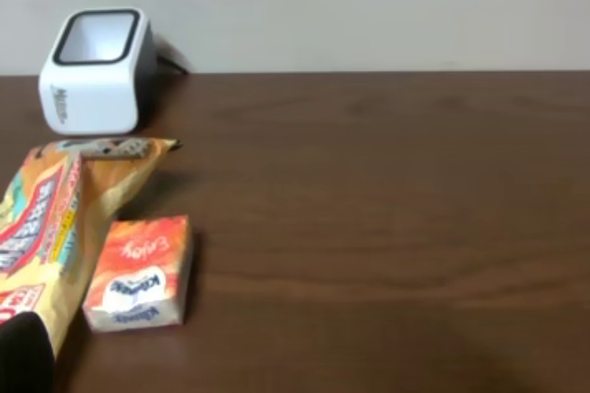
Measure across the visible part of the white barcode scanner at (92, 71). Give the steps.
True size ~ 10.9 cm
Edge pixels: (40, 71), (158, 71)
Size in pixels = 158 - 40 = 118 px
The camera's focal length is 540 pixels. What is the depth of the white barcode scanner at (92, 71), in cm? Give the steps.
Distance = focal length * true size / size in pixels = 540 * 10.9 / 118 = 49.9 cm
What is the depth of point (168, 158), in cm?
46.6
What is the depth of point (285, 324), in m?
0.30
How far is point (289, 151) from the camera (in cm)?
46.7
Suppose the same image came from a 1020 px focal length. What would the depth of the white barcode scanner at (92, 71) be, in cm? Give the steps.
Distance = focal length * true size / size in pixels = 1020 * 10.9 / 118 = 94.2 cm
